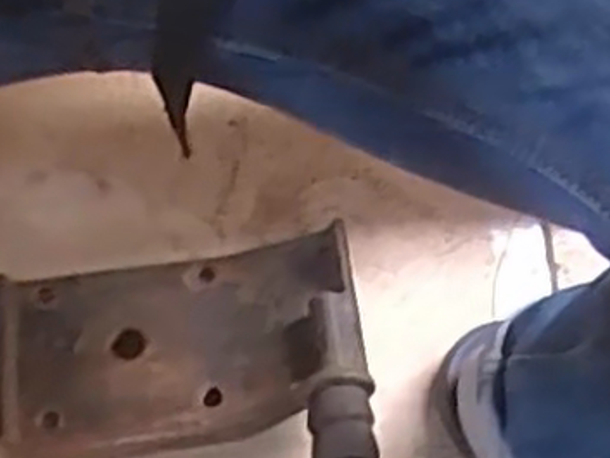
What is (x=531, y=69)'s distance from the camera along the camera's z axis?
0.313 meters

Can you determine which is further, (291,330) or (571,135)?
(291,330)

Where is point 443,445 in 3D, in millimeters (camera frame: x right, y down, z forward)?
(77, 121, 671)

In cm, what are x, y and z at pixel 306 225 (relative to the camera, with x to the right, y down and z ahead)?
(0.1, -0.2, 72.1)

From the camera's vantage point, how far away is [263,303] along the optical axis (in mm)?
696

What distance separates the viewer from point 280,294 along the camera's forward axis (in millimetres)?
691

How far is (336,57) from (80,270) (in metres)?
0.365

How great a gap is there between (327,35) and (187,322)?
1.088ft

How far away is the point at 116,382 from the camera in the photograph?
0.680 meters

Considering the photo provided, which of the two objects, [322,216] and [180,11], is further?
[322,216]

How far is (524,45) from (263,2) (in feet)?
0.389

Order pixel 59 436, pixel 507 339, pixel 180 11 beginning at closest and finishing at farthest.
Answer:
1. pixel 180 11
2. pixel 507 339
3. pixel 59 436

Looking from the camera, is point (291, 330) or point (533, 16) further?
point (291, 330)

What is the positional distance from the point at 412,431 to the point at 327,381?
7.8cm

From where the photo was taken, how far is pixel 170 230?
73.2 cm

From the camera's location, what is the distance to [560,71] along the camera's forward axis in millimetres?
304

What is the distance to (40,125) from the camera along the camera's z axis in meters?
0.774

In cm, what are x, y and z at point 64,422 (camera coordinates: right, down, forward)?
(-12.9, 10.4, 66.3)

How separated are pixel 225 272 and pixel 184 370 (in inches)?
2.58

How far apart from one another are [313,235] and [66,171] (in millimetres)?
160

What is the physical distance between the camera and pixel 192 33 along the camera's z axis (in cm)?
43.7

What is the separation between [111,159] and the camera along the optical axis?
0.749 meters

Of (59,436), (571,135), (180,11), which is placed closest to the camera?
(571,135)
